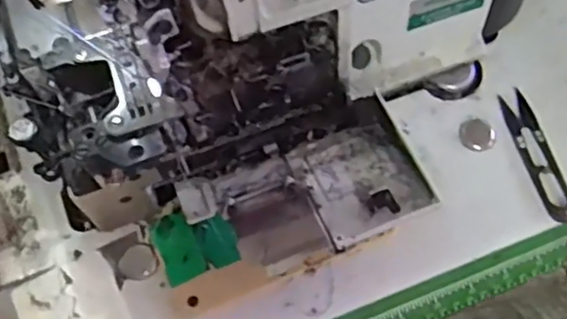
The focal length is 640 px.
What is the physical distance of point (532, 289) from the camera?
2.271 ft

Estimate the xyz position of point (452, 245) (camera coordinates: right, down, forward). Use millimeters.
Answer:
(110, 56, 409)

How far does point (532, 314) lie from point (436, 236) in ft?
1.24

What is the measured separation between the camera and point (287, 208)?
0.39 m

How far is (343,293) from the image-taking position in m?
0.40

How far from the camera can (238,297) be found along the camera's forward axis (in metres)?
0.40

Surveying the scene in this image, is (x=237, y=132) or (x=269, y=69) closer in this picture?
(x=269, y=69)

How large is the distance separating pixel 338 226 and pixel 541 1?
257mm

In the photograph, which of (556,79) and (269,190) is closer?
(269,190)

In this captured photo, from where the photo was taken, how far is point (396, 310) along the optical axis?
15.81 inches

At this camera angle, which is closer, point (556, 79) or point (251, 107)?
point (251, 107)

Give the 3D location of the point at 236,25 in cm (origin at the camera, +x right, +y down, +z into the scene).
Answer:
(-2.3, -6.8, 33.9)

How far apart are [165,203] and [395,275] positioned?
15.5cm

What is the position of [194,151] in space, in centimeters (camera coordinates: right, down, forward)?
(-5.7, -0.4, 43.6)

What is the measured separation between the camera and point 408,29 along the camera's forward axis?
16.63 inches

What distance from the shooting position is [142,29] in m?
0.32

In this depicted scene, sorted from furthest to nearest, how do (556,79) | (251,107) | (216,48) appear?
(556,79), (251,107), (216,48)

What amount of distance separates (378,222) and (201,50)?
13.9 centimetres

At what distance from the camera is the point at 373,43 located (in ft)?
1.43

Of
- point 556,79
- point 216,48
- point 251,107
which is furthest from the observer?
point 556,79

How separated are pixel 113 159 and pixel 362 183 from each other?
5.75 inches

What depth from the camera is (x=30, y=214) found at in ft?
1.43

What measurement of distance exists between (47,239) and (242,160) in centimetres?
13.2
